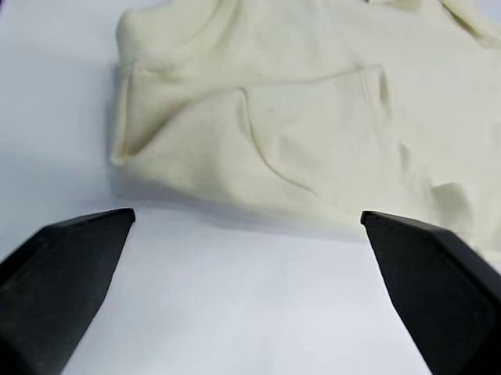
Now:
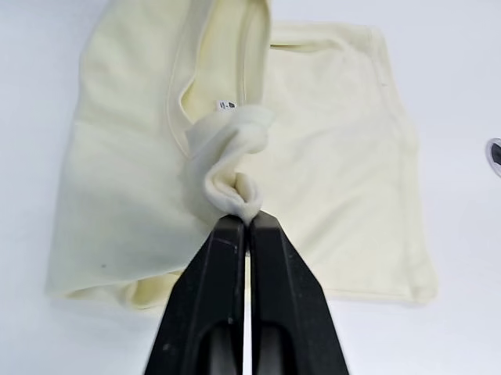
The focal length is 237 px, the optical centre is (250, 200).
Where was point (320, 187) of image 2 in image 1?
[463, 118]
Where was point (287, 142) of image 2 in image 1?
[441, 69]
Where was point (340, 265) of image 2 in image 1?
[481, 190]
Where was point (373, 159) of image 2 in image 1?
[487, 100]
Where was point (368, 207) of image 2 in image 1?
[488, 142]
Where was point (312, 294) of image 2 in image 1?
on the gripper
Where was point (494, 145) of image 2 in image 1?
out of view
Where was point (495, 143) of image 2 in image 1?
out of view
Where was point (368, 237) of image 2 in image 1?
[491, 168]
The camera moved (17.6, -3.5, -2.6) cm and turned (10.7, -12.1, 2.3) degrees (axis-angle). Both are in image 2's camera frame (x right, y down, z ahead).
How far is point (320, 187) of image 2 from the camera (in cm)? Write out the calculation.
Same point in image 1: (463, 118)
Lens distortion: small
Corrected for the turn = (463, 118) rotated by (-10.7, 12.1, -2.3) degrees = (555, 140)
Parallax in x = 555 - 320 = 235 px
Pixels from centre = 555 - 250 = 305 px
Depth = (focal length × move right - pixels from centre × move ahead) / parallax = (237 × 17.6 - 305 × (-2.6)) / 235 = (4171.2 - (-793)) / 235 = 4964.2 / 235 = 21.1 cm
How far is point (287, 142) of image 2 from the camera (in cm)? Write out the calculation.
Same point in image 1: (441, 69)
Lens distortion: small
Corrected for the turn = (441, 69) rotated by (-10.7, 12.1, -2.3) degrees = (510, 92)
Parallax in x = 510 - 287 = 223 px
Pixels from centre = 510 - 250 = 260 px
Depth = (focal length × move right - pixels from centre × move ahead) / parallax = (237 × 17.6 - 260 × (-2.6)) / 223 = (4171.2 - (-676)) / 223 = 4847.2 / 223 = 21.7 cm
